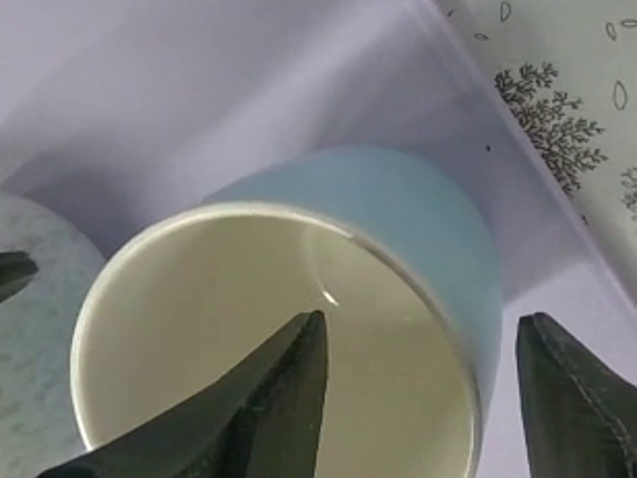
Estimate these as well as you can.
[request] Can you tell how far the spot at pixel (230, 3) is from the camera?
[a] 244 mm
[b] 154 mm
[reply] [a] 244 mm
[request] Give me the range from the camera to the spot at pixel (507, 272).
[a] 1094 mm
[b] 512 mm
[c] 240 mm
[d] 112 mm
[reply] [c] 240 mm
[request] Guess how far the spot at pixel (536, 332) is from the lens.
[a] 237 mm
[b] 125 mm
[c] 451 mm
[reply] [b] 125 mm
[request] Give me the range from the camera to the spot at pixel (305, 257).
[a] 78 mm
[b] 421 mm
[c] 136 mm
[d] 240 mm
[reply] [d] 240 mm
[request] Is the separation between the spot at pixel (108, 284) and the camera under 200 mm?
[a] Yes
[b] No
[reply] [a] Yes
